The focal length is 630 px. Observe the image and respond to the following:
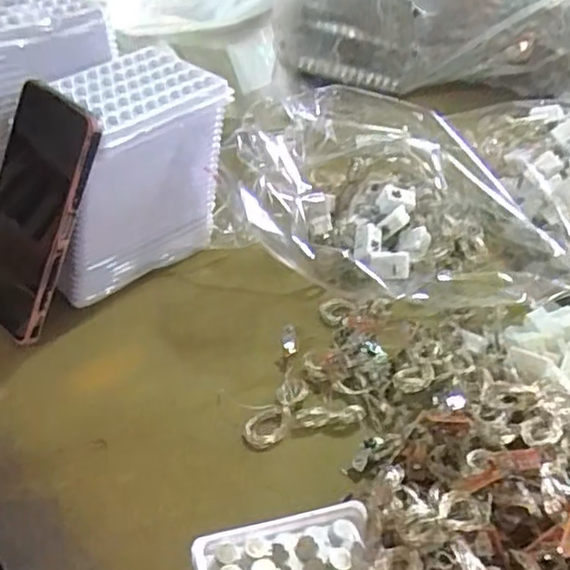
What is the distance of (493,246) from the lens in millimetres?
556

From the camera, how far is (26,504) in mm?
347

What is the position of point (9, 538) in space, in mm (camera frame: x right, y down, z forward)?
(-152, 139, 332)

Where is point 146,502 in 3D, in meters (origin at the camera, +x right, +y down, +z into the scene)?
(-0.080, 0.126, 0.356)

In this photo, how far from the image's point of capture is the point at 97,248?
44.3 cm

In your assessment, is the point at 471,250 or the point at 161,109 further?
the point at 471,250

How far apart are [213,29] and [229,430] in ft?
1.966

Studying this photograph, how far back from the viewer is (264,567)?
12.17 inches

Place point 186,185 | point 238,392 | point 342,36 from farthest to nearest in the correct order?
point 342,36 > point 186,185 > point 238,392

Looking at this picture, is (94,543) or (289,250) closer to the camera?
(94,543)

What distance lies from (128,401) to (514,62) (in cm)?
57.1

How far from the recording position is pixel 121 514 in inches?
13.73

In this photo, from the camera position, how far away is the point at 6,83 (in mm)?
415

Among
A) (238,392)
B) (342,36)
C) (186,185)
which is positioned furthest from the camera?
(342,36)

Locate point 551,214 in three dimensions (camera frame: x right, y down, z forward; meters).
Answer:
(0.211, -0.056, 0.529)

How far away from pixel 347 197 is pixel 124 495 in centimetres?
32.5

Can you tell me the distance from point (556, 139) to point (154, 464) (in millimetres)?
426

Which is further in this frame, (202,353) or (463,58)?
(463,58)

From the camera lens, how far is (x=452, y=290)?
46.4 cm

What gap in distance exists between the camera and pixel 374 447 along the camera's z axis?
0.384m

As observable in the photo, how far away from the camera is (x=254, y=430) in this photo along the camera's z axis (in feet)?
1.294

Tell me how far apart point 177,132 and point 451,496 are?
0.288m

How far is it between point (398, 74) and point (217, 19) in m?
0.250
